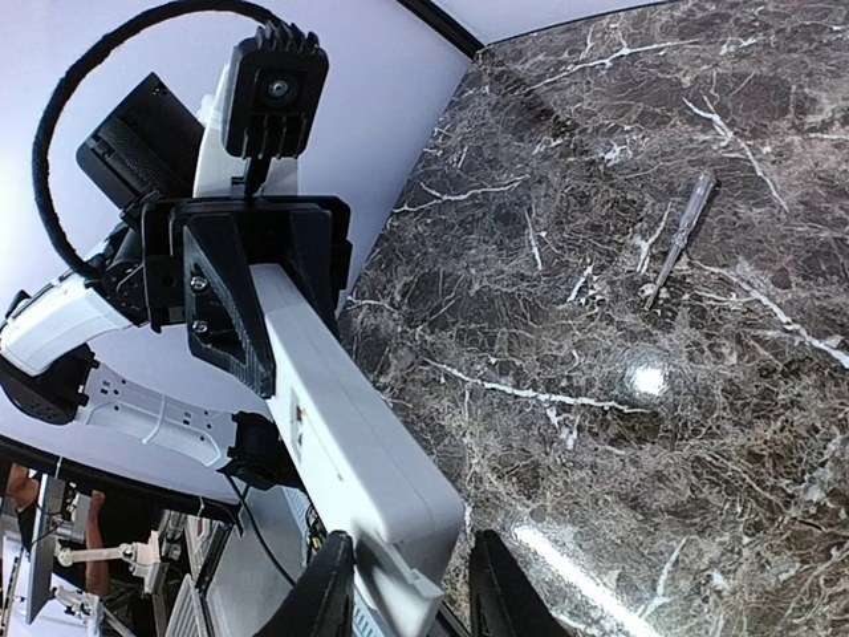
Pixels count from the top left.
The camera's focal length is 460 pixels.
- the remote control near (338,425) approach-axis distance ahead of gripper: 0.9 inches
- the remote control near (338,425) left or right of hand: left
